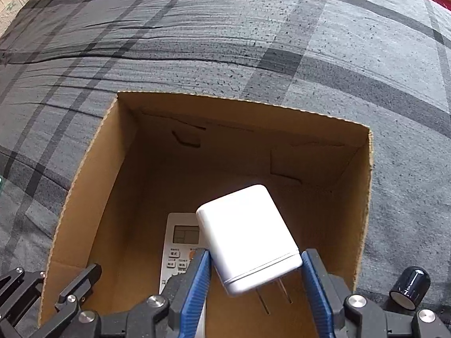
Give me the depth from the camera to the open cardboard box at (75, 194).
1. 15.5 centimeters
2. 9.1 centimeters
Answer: 1
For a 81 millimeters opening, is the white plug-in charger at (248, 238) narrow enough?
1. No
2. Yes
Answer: 2
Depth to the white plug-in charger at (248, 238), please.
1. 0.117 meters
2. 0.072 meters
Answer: 1
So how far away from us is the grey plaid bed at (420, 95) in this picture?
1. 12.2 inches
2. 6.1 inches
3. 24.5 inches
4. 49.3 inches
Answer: 1
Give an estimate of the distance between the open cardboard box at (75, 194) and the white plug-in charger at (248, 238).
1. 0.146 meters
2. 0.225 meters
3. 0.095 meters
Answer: 1
